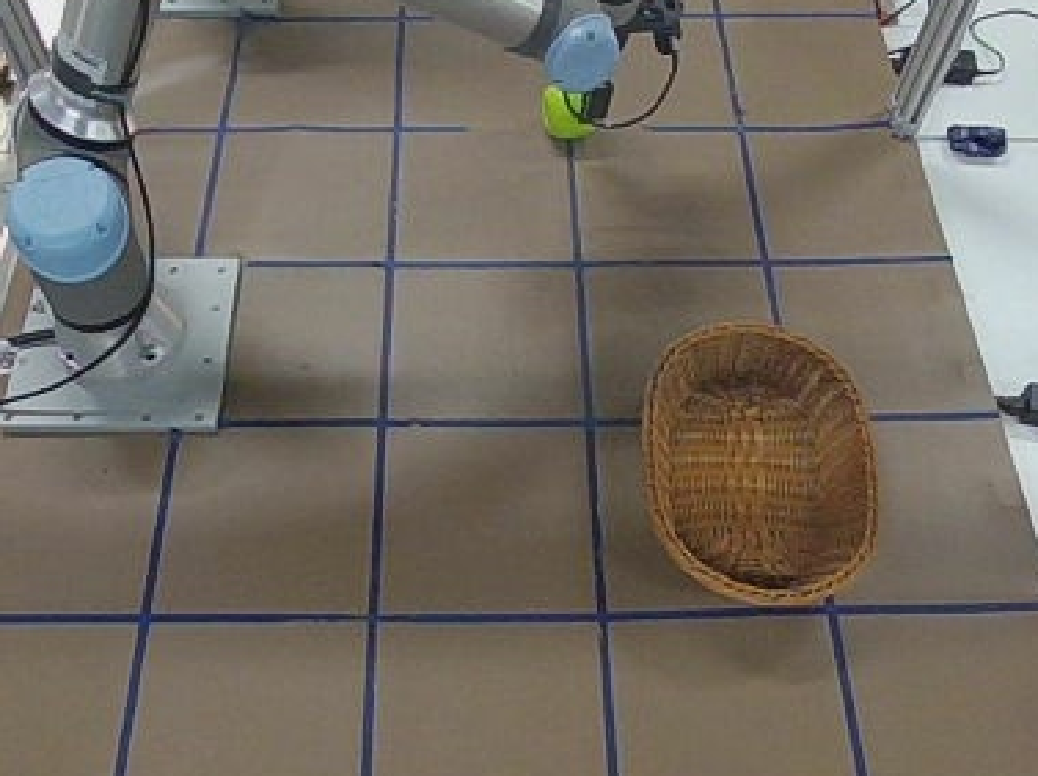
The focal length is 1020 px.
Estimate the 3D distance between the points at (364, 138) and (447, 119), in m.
0.122
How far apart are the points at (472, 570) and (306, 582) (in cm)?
17.6
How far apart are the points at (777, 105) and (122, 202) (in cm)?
91.5
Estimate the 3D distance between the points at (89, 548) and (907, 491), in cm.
89.8
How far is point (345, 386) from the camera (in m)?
1.205
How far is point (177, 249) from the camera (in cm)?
131.4
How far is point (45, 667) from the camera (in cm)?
103.6
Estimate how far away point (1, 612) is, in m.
1.062
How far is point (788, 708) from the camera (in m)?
1.010
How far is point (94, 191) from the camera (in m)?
1.037
